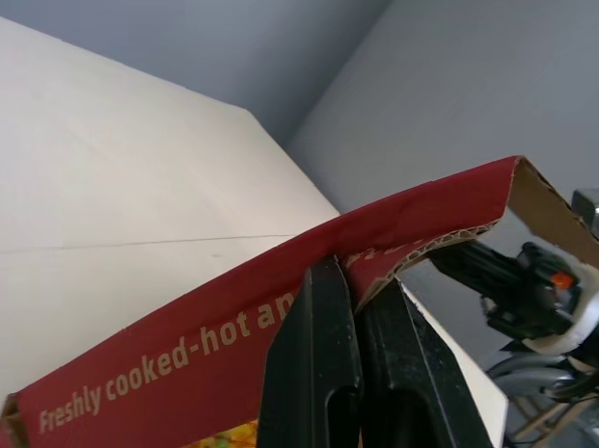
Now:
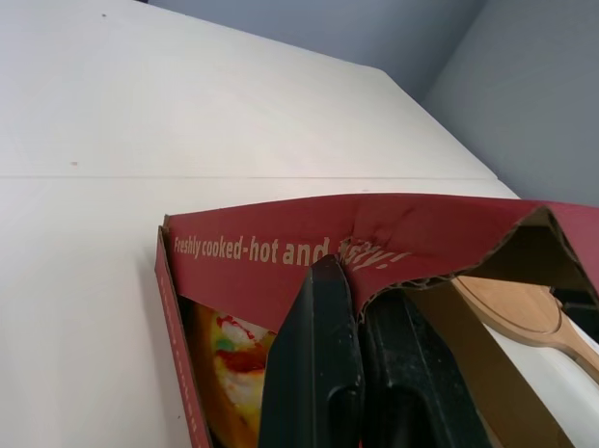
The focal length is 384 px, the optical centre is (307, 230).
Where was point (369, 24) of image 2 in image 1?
[237, 65]
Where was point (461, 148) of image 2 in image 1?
[322, 198]
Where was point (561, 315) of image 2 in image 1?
hidden
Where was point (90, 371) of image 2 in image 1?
out of view
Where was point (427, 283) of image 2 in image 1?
on the gripper
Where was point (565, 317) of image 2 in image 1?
hidden
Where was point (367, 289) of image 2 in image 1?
on the gripper
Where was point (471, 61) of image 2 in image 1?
[333, 115]
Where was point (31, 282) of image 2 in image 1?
out of view
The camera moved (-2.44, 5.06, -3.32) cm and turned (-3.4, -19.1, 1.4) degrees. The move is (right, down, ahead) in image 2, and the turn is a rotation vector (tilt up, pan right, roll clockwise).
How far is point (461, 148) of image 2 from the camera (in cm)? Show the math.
Same point in image 1: (322, 198)
Lens distortion: small
Without the rotation = (322, 198) rotated by (3.4, 19.1, -1.4) degrees = (456, 169)
Disparity in y = 169 - 148 = 21 px
Pixels from centre = 169 - 230 = -61 px
Depth = (focal length * move down - pixels from centre * move ahead) / disparity = (384 * 5.06 - (-61) * (-3.32)) / 21 = (1943.04 - 202.52) / 21 = 1740.52 / 21 = 82.9 cm
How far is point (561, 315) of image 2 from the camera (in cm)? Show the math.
Same point in image 1: hidden, so can't triangulate
Depth: about 46.0 cm
